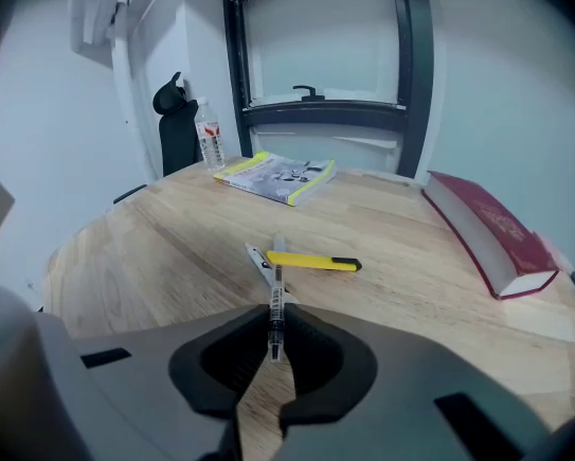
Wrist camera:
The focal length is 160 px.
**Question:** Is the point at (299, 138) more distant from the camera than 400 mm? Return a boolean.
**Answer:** True

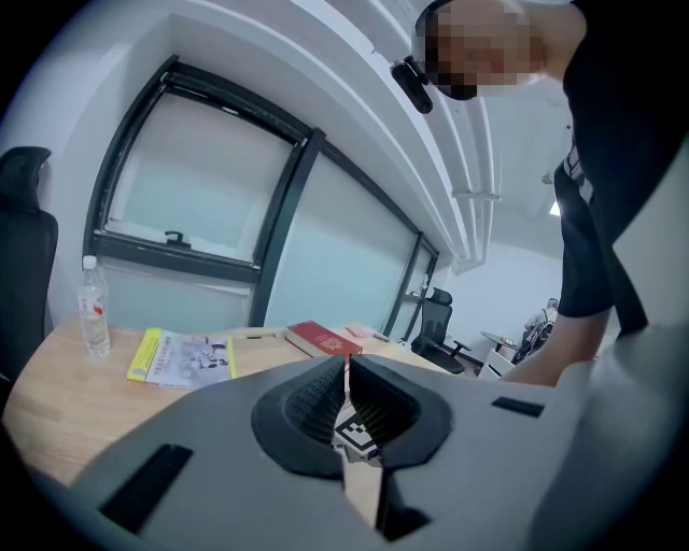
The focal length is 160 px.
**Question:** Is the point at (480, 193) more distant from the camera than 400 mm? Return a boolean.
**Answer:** True

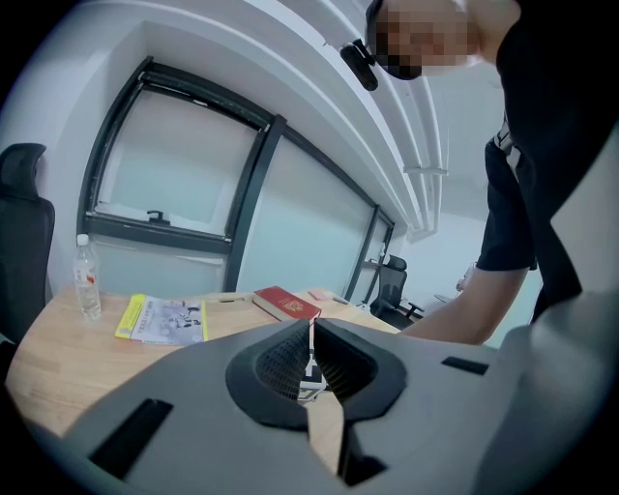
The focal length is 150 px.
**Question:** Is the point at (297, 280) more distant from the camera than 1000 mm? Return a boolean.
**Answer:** True

